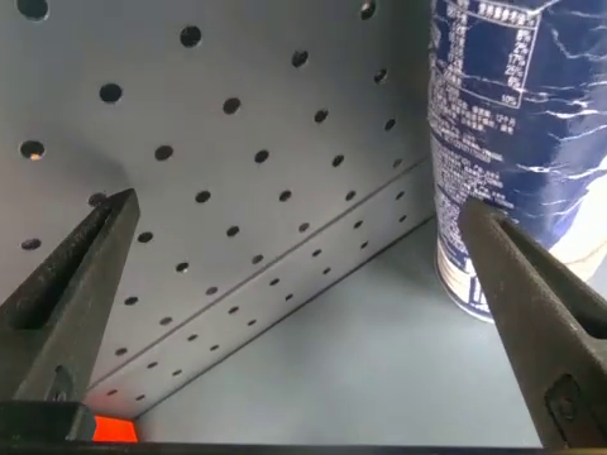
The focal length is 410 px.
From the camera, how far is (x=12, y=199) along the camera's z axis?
108 mm

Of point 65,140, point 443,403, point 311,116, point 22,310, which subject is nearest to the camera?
point 22,310

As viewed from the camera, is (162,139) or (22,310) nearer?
(22,310)

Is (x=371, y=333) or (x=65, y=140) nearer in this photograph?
(x=65, y=140)

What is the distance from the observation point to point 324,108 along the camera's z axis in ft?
0.474

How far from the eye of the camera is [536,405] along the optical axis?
94mm

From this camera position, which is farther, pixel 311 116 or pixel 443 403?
pixel 443 403

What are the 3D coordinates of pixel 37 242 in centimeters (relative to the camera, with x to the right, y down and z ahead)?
(-8.2, 0.4, 12.2)

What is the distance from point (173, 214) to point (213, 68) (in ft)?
0.169

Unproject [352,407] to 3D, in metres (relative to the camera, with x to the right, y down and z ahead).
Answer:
(0.023, 0.087, 0.204)

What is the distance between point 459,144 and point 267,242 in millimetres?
88

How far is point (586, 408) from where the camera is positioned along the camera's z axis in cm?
7.9

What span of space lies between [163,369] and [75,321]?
0.138 metres

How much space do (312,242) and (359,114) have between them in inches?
2.51

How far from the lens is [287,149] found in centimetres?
14.8

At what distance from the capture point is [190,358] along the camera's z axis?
0.698 ft

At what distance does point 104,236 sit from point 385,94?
0.108 meters

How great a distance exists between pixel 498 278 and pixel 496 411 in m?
0.112

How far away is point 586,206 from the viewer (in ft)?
0.395

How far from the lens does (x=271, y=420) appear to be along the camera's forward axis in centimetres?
21.0

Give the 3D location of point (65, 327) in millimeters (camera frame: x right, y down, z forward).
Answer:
(-47, 20, 78)

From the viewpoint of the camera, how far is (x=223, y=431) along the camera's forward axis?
21.4 centimetres

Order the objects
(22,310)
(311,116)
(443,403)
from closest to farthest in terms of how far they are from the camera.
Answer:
1. (22,310)
2. (311,116)
3. (443,403)
